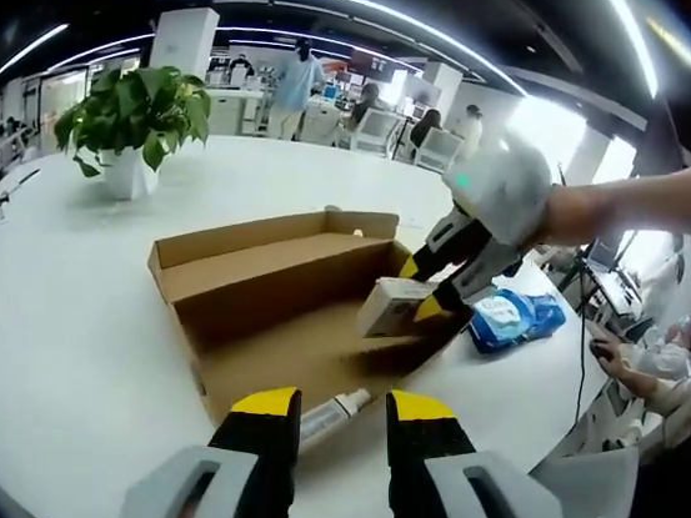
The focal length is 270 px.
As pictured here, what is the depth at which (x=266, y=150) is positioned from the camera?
0.825 m

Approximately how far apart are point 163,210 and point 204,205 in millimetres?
89

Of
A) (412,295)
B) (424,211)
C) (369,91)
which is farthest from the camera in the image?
(369,91)

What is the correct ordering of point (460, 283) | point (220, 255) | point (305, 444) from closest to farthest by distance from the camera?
point (305, 444)
point (460, 283)
point (220, 255)

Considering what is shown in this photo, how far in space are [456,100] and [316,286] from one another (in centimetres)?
611.8

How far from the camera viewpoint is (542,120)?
3.164 meters

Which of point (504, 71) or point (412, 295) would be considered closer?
point (412, 295)

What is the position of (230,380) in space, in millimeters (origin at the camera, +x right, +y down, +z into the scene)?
(-118, 123, 231)

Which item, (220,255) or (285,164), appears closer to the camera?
(220,255)

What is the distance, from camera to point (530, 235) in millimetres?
173

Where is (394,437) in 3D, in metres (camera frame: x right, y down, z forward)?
(0.016, 0.057, 0.069)

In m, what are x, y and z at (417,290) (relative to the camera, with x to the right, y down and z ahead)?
(0.073, 0.031, 0.255)

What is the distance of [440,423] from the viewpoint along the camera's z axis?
72 millimetres

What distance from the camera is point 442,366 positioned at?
319mm

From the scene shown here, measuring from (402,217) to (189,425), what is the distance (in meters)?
0.614

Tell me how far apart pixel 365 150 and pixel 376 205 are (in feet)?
6.901

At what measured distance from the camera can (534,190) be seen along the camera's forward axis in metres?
0.138

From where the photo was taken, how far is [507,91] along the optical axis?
11.954ft

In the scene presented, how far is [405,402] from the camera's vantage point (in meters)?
0.089

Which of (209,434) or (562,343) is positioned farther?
(562,343)

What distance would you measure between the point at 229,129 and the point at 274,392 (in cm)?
318.9

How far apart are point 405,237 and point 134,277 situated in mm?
526

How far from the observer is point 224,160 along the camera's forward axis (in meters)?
0.678
